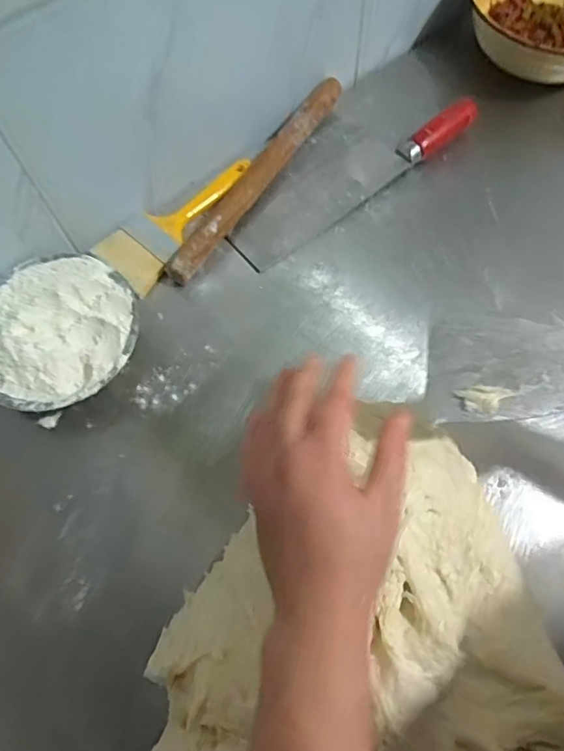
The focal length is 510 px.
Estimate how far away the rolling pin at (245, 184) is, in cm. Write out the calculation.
Edges: (338, 80), (171, 278)
Physical span across the line of sight ≈ 27.7 cm
Apparent span = √((338 − 171)² + (278 − 80)²) = 259 px
Depth = focal length × physical span ÷ apparent span = 510 × 27.7 ÷ 259 = 54.5 cm
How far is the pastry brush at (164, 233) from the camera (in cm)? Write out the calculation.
Edges: (248, 159), (131, 288)
Physical span across the line of sight ≈ 18.5 cm
Apparent span = √((248 − 131)² + (288 − 159)²) = 174 px
Depth = focal length × physical span ÷ apparent span = 510 × 18.5 ÷ 174 = 54.2 cm
